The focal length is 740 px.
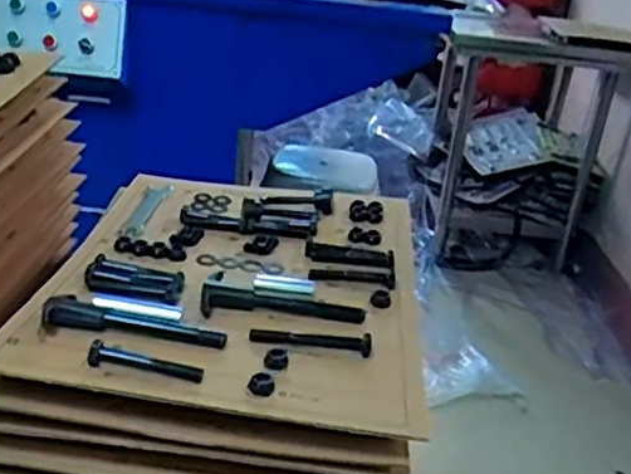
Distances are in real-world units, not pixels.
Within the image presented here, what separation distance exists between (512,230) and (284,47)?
1.23m

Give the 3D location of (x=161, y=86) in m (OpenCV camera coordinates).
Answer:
(-0.362, -0.355, 1.726)

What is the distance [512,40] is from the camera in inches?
81.15

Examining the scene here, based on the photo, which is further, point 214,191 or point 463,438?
point 463,438

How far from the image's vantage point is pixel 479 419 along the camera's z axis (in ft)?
5.78

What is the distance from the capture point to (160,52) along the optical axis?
5.462 feet

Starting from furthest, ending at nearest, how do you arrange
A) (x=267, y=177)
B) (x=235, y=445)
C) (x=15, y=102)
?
1. (x=267, y=177)
2. (x=15, y=102)
3. (x=235, y=445)

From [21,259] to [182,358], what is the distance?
0.27 meters

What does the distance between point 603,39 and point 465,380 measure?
95.6cm

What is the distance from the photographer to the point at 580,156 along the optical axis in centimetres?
235.1

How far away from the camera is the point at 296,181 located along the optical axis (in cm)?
189.3

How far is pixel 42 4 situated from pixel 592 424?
5.183ft

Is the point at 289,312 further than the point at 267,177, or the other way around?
the point at 267,177

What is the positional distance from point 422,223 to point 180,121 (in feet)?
3.38

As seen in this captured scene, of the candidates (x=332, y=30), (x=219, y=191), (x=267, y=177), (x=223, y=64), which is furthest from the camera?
(x=267, y=177)

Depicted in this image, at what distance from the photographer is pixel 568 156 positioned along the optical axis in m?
2.41

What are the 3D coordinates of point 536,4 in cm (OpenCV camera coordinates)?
(76.2, -80.3, 254.6)

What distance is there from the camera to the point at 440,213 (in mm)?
2466

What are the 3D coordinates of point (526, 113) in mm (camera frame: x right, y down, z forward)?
(787, -461, 2756)

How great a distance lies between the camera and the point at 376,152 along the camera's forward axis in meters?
2.67

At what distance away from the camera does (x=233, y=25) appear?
5.190ft

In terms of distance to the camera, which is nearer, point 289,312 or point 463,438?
point 289,312

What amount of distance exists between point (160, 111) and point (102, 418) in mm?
1380
